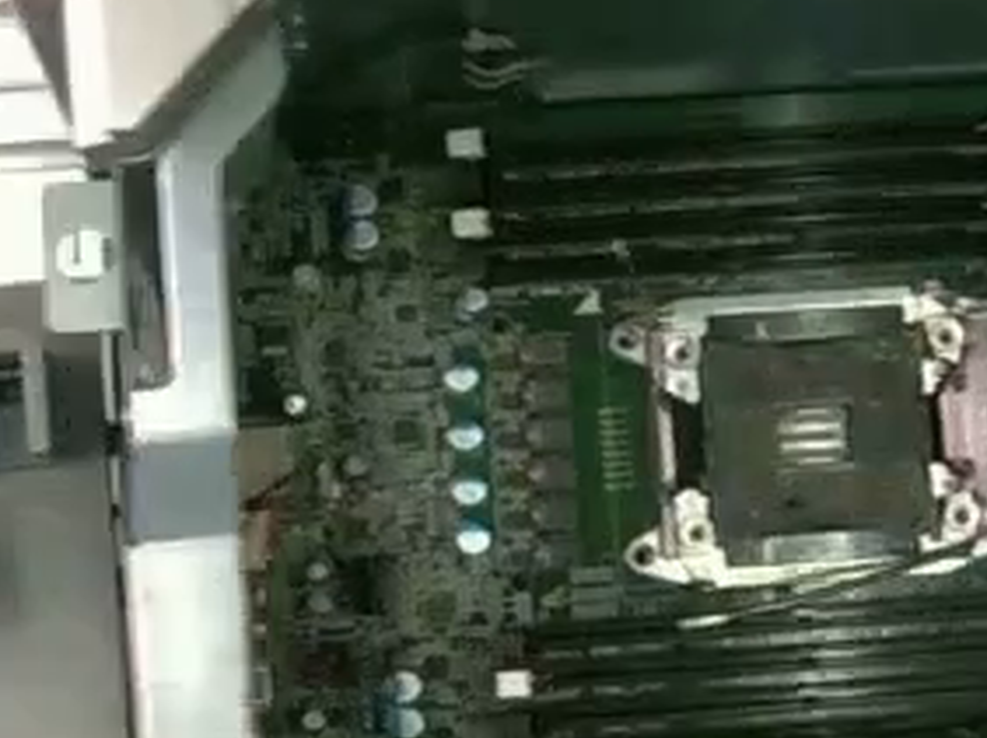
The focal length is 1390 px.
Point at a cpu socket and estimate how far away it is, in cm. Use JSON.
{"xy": [827, 421], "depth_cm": 36.2}
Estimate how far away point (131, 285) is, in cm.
22.3
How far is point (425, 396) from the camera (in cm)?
36.3
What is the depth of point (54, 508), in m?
0.36
